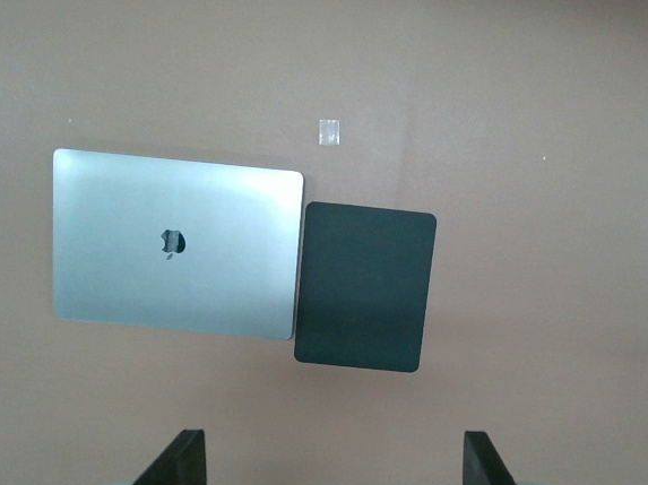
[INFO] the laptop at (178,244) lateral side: Left
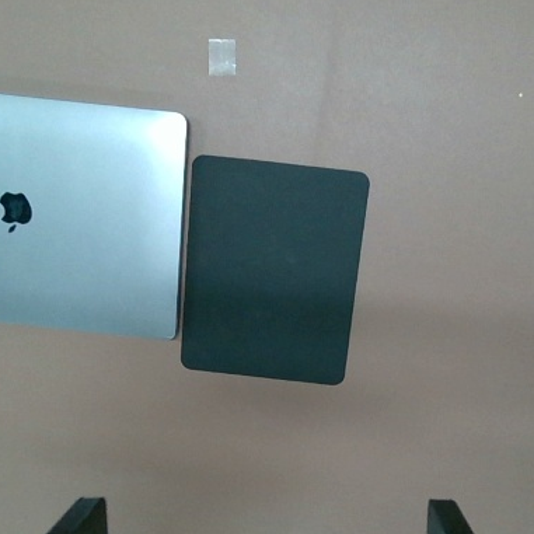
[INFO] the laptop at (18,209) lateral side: Left
